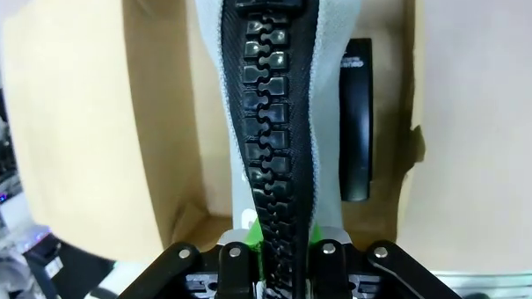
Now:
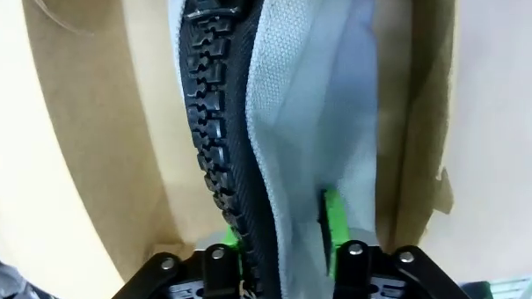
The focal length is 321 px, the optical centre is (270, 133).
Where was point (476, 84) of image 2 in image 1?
[456, 81]
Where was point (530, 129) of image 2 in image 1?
[507, 122]
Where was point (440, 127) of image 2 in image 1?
[412, 92]
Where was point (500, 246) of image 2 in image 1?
[489, 234]
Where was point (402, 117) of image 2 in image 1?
[396, 104]
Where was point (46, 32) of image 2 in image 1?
[134, 13]
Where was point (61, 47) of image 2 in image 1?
[143, 26]
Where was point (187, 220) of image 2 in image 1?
[216, 190]
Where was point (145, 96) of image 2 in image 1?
[195, 79]
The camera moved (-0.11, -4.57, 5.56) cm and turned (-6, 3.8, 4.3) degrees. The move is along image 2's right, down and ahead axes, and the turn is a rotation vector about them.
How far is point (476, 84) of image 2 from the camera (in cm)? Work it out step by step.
Same point in image 1: (456, 81)
Lens distortion: too large to triangulate
Depth by eye ~ 17.4 cm
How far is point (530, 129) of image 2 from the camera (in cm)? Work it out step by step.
Same point in image 1: (507, 122)
Lens distortion: too large to triangulate
Depth by eye ~ 17.7 cm
